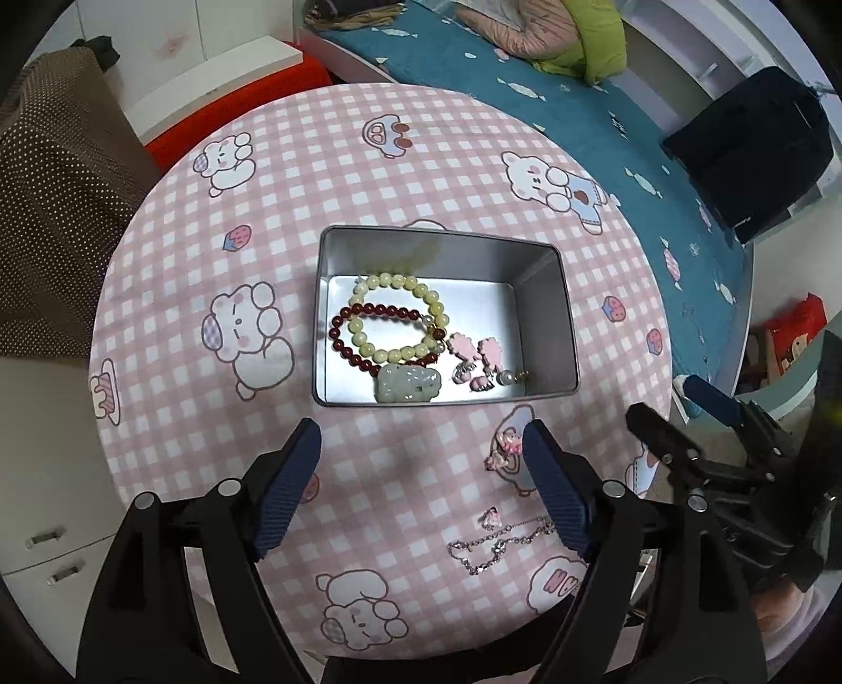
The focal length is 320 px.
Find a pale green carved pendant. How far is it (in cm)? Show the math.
Pixel: (408, 384)
Edges: (375, 383), (441, 383)
Span in pixels = 441 - 375 = 66 px
True span ≈ 4.3 cm
Distance from the camera = focal length * true span / span in pixels = 320 * 4.3 / 66 = 20.8 cm
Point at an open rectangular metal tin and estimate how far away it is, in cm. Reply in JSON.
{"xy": [548, 316], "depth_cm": 20.2}
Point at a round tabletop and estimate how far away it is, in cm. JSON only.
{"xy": [174, 327], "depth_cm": 18.9}
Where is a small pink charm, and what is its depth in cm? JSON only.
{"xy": [508, 450], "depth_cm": 21.4}
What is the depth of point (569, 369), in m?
0.17
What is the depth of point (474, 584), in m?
0.19
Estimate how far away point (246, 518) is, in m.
0.07
